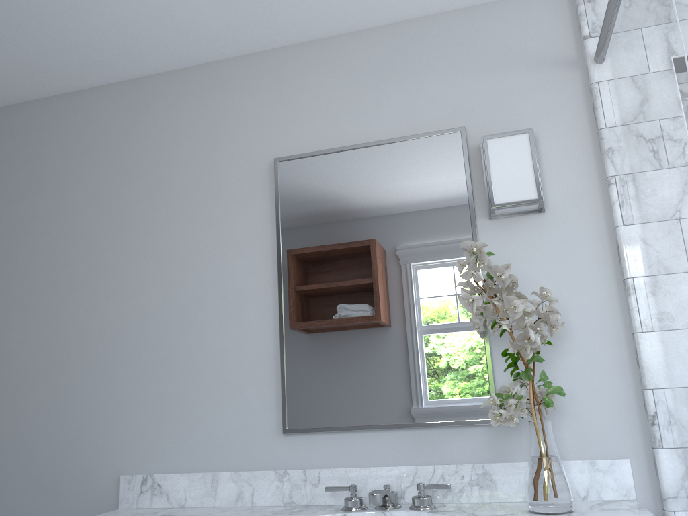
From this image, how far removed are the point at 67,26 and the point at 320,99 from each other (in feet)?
3.06

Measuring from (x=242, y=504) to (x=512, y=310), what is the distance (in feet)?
3.60

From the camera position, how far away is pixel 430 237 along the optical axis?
6.48 feet

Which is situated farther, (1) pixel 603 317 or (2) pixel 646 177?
(2) pixel 646 177

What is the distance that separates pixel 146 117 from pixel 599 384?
1.94 metres

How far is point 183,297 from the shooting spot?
2.19 m

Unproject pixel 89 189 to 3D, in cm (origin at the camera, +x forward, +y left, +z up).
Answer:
(242, 103, 28)

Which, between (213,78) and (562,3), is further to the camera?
(213,78)

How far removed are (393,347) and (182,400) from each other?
78 cm

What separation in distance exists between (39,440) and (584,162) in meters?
2.17

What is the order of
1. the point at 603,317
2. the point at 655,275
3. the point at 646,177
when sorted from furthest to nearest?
the point at 646,177 → the point at 655,275 → the point at 603,317

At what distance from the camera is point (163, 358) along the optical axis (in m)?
2.16

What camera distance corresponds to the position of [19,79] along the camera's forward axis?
2.44 m

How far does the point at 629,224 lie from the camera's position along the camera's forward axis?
3.96 metres

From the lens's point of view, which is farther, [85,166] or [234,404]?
[85,166]

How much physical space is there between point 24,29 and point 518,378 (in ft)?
6.74

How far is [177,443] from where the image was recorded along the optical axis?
2078 millimetres

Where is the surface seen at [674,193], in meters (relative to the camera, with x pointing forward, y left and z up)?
(3.63, -2.01, 0.39)

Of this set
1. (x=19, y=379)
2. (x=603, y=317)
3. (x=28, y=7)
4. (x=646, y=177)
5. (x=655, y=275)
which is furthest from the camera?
(x=646, y=177)

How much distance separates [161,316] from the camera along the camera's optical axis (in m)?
2.20

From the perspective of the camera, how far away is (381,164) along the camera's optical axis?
2076 mm

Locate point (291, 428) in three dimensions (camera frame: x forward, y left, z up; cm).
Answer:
(195, 17, -56)

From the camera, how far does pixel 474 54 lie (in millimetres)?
2104
